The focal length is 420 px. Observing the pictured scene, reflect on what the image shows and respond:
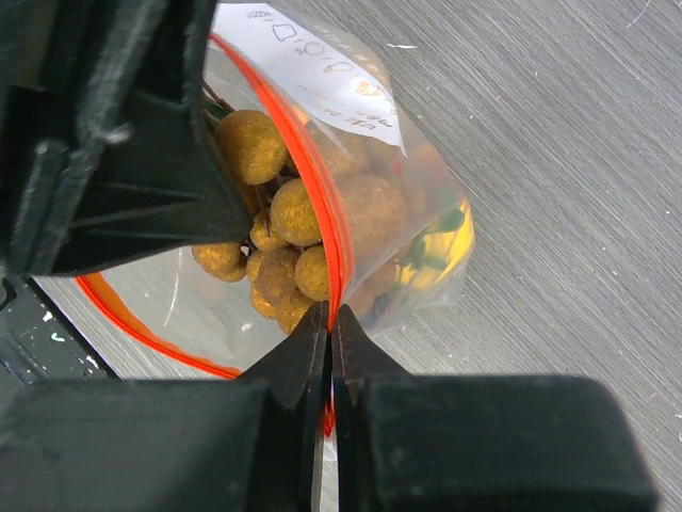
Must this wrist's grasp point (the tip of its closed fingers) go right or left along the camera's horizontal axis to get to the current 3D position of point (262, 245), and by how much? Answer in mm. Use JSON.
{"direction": "left", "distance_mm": 31}

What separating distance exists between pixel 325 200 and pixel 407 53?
0.274m

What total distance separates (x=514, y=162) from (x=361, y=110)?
0.706 feet

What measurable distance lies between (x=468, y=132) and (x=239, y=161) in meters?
0.249

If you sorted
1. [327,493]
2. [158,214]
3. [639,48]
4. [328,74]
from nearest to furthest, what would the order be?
1. [327,493]
2. [158,214]
3. [328,74]
4. [639,48]

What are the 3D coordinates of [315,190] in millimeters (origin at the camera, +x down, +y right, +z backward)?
(-22, -6, -129)

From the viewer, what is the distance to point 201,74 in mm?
91

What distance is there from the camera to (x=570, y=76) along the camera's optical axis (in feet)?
1.114

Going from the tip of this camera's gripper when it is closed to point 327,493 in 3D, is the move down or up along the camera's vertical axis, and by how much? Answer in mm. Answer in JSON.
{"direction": "down", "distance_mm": 47}

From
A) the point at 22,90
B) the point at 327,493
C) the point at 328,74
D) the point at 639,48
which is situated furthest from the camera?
the point at 639,48

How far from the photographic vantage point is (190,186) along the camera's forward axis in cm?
13.3

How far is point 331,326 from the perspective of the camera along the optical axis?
0.119 meters

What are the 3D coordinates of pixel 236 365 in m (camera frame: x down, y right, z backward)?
(0.090, -0.085, -0.360)

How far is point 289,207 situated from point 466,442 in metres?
0.132

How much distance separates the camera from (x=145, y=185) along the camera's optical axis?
0.123m

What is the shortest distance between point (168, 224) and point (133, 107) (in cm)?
5.2

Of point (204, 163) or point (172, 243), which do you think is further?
point (172, 243)

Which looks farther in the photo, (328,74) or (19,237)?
(328,74)

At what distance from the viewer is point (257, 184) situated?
6.46 inches

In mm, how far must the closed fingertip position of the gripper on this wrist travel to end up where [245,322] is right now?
225

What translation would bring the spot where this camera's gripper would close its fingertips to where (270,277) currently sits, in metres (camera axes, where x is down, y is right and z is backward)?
(-0.010, -0.027, -0.038)

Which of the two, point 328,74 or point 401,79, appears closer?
point 328,74

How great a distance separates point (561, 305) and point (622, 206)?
9.5 centimetres

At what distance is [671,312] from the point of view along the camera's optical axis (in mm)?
336

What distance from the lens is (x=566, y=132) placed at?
0.340m

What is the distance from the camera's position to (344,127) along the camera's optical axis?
0.162m

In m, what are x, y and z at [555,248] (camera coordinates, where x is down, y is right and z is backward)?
(-0.011, 0.181, -0.342)
